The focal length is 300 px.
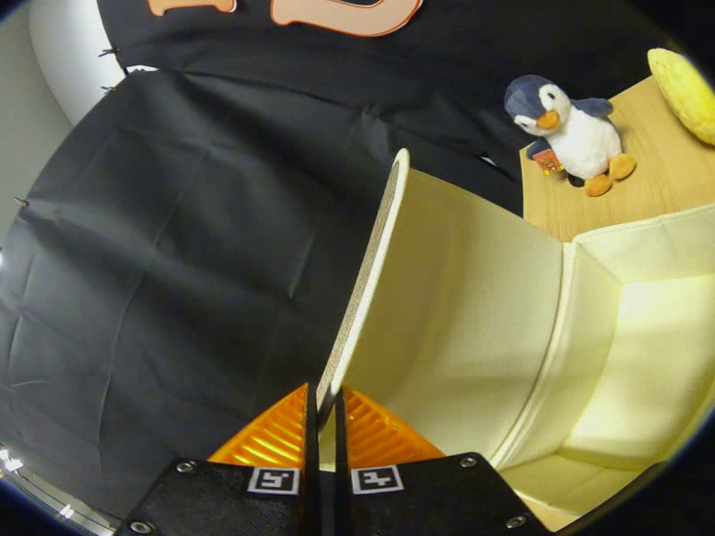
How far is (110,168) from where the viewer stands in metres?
0.648

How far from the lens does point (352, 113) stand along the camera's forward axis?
74.5 centimetres

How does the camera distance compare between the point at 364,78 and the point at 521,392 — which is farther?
the point at 364,78

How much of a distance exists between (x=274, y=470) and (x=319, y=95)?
0.910 m

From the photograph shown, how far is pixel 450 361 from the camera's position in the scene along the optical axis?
0.165 m

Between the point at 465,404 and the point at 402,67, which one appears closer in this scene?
the point at 465,404

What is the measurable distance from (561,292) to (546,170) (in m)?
0.322

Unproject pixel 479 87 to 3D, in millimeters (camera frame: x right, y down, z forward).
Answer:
(296, -472, 538)

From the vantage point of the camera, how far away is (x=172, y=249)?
64.6 cm

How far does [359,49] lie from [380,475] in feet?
2.608

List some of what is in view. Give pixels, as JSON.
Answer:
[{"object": "plush penguin", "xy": [570, 133]}, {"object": "light wooden table", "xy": [649, 186]}, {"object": "open box", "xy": [657, 332]}]

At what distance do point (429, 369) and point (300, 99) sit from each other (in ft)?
2.832

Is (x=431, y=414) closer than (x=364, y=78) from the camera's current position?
Yes

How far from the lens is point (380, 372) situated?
15.2cm

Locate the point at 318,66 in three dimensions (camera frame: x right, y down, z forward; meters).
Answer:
(-0.086, -0.606, 0.623)

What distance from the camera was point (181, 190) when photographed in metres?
0.690

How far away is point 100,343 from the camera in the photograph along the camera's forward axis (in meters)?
0.528

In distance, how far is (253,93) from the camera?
719mm
